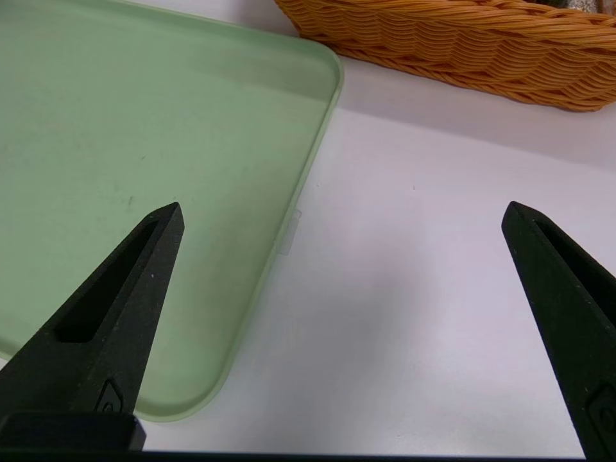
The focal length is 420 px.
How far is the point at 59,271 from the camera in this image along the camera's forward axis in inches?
10.26

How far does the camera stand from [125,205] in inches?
10.85

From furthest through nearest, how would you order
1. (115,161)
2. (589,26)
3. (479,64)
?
(115,161) → (479,64) → (589,26)

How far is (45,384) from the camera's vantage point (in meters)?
0.062

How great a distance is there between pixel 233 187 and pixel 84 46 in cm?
18.6

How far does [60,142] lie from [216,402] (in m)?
0.216

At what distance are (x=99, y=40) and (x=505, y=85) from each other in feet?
1.023

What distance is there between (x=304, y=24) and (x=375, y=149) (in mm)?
101

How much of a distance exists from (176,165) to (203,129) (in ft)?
0.107

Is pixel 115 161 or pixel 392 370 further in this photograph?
pixel 115 161

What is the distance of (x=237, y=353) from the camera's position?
0.777 feet

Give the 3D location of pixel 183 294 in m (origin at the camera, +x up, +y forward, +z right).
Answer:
(-0.038, 0.250, -0.075)

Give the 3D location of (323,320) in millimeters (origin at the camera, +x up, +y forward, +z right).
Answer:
(-52, 241, 9)

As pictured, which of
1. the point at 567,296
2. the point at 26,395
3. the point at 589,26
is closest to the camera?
the point at 26,395

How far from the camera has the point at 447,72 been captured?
291 millimetres

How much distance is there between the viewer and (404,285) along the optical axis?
245mm

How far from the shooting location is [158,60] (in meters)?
0.322

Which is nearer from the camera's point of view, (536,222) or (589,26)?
(536,222)

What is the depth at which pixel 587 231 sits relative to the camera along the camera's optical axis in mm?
251

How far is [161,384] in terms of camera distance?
0.760 ft

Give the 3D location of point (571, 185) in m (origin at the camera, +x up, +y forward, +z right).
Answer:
(0.029, 0.263, 0.167)

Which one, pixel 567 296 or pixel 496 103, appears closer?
pixel 567 296

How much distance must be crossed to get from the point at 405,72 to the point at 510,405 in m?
0.227
